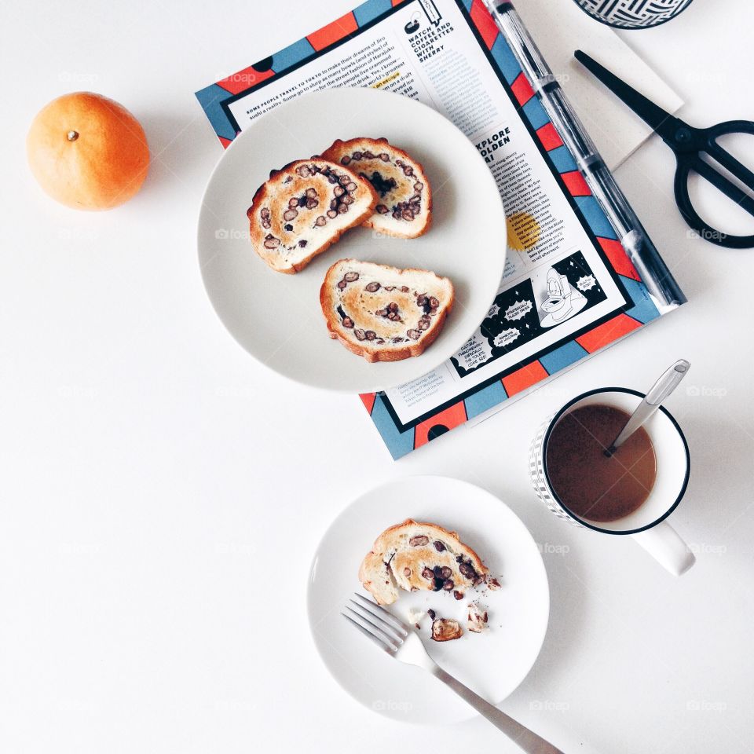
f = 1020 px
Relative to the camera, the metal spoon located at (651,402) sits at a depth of 0.588 meters.
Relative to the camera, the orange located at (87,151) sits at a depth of 0.639 meters.
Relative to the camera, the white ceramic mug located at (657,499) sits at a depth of 0.624 meters.
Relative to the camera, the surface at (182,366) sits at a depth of 0.696 meters.
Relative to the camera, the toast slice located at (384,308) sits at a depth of 0.660 meters.
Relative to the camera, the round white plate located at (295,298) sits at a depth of 0.667 meters.
